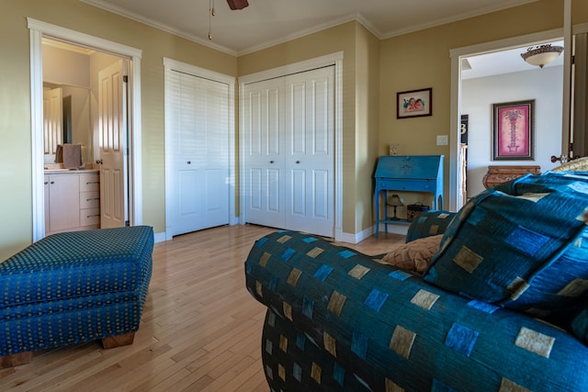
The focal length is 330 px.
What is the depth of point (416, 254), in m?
0.860
